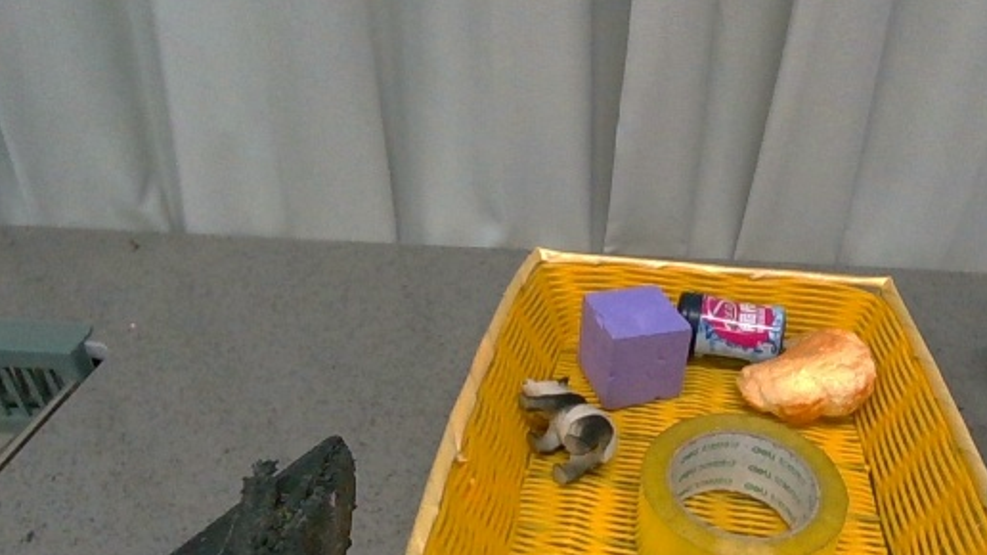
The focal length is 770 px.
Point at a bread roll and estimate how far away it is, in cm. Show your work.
Position in the image: (823, 374)
Endpoints: (791, 344), (829, 415)
Size in pixels = √((829 − 791)² + (415 − 344)²) = 81 px
True size ≈ 5.5 cm
Distance = focal length × true size ÷ size in pixels = 770 × 5.5 ÷ 81 = 52.3 cm
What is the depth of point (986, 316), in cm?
67.6
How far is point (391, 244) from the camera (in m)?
0.734
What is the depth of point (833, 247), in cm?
73.3
